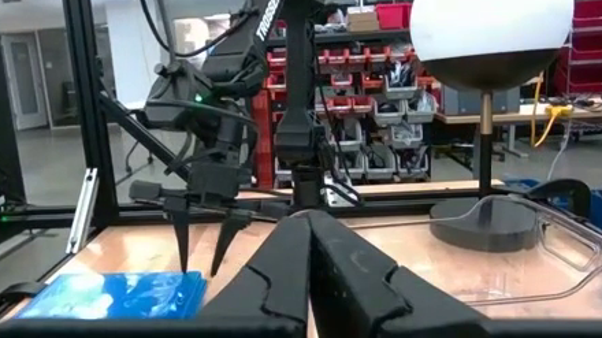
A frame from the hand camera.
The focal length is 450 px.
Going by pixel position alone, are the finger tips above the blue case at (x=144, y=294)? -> Yes.
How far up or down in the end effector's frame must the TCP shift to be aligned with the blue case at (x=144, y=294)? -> Down by 259 mm.
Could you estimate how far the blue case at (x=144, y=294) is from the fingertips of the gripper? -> 420 mm.
